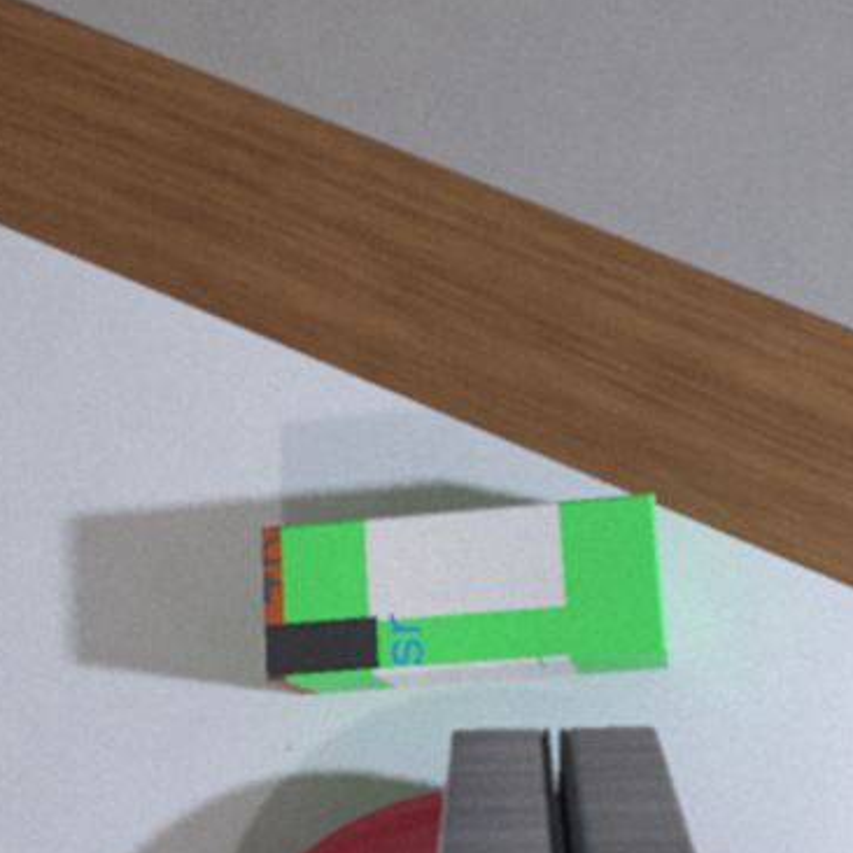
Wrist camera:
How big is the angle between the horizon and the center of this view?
71 degrees

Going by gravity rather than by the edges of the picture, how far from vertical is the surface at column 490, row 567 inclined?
90 degrees

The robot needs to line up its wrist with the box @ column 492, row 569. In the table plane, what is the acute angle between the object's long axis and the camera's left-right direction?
3 degrees

